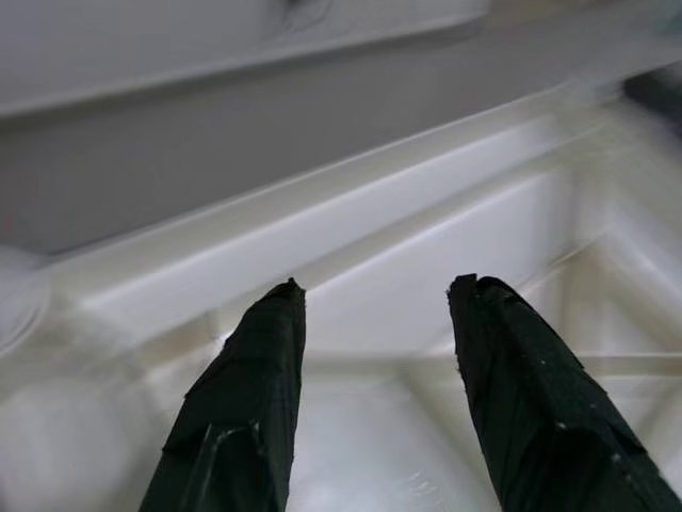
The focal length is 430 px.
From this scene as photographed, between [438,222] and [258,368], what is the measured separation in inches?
6.89

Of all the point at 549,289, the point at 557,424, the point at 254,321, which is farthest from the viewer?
the point at 549,289

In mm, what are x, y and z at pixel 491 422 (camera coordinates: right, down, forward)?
(27, 31, 77)

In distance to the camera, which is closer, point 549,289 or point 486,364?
point 486,364

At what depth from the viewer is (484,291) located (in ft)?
0.291

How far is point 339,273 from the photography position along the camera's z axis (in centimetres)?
19.7

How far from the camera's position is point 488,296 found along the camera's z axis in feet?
0.281

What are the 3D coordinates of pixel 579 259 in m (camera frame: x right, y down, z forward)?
(0.135, 0.005, 0.242)

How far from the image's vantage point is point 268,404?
0.211 feet

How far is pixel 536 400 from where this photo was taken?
63mm

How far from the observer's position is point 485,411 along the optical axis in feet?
0.261

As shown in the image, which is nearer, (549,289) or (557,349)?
(557,349)

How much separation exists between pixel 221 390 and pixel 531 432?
0.047 meters

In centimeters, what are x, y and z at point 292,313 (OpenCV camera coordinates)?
(-1.0, 1.3, 8.6)

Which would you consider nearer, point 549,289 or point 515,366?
point 515,366

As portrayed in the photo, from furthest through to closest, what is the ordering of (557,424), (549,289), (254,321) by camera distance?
1. (549,289)
2. (254,321)
3. (557,424)

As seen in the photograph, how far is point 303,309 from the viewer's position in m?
0.101

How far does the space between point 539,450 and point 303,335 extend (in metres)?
0.050

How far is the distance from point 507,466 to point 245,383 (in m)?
0.045

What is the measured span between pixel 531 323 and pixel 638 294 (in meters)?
0.209

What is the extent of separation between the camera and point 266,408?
64 mm

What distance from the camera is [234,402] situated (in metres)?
0.064
